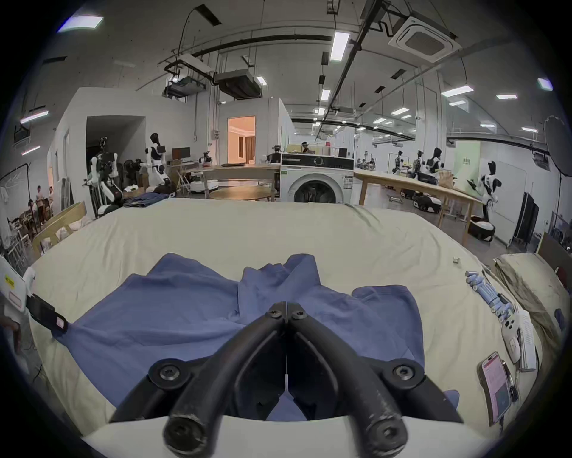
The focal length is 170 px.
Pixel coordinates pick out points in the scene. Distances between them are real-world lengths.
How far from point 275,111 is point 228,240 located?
6.42 metres

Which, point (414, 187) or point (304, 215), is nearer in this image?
point (304, 215)

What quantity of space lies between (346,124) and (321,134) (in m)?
1.35

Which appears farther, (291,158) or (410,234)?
(291,158)

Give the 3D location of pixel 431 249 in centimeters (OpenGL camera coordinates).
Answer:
(53.1, -7.5, -46.7)

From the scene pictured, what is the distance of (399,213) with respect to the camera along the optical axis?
841mm

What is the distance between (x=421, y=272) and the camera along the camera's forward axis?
14.15 inches

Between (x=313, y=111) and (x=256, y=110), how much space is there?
3.42 m

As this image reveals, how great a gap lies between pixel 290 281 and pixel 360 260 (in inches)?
8.66

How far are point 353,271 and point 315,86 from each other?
941.0 centimetres

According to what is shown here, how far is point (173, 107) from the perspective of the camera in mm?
3822

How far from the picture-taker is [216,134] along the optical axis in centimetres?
546.7

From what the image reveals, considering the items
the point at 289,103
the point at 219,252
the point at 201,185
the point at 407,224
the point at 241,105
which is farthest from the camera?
the point at 289,103

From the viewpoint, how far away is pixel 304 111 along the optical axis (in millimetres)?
7152

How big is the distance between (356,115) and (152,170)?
879.9 cm

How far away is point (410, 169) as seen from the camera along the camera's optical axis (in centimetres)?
493.0

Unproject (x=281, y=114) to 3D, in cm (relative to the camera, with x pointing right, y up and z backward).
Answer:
(-16.7, 451.1, -573.9)

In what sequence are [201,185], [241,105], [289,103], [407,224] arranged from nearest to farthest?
[407,224], [201,185], [241,105], [289,103]

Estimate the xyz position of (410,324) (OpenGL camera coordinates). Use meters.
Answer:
(0.217, -0.165, -0.211)

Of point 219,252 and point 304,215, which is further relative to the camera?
point 304,215

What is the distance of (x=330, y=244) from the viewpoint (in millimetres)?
502

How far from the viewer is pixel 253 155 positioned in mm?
6275

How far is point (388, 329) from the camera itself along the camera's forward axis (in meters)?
0.21
